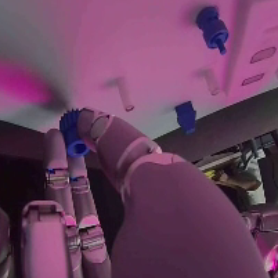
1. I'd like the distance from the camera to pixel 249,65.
About 14.6 cm
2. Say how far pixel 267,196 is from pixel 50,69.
About 147.3 cm
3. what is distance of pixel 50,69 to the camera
About 9.7 cm
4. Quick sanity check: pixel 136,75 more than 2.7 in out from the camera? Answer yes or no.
Yes
